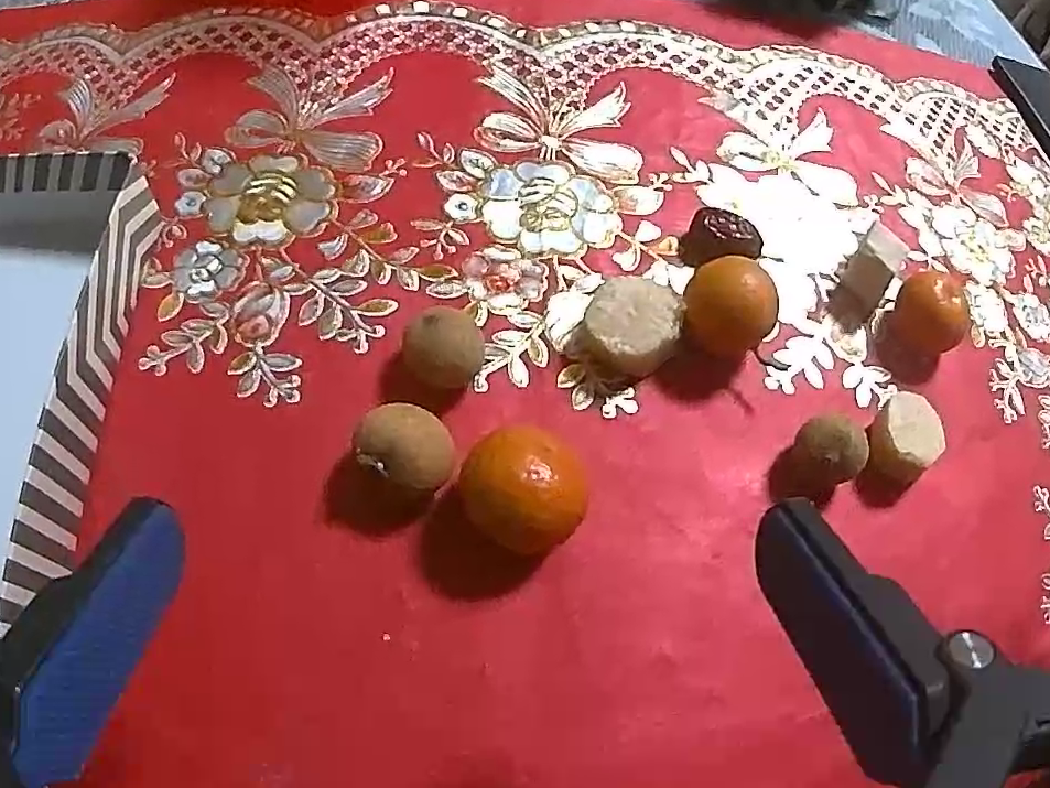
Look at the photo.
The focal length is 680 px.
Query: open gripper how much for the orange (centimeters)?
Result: My estimate is 3.5 cm.
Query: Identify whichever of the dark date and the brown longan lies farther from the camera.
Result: The dark date is more distant.
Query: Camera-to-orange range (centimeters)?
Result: Estimated at 16.7 cm.
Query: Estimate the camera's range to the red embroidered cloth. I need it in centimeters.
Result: Roughly 15.9 cm from the viewpoint.
